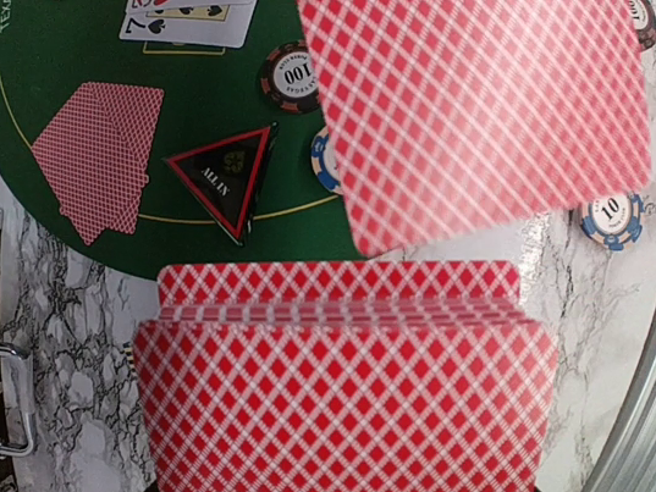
Straight-line distance, point <298, 72> to the single red-backed card at <475, 93>: 165 mm.
The single red-backed card at <475, 93> has a depth from the camera of 57 mm.
Point <9, 346> is at a depth of 234 mm.
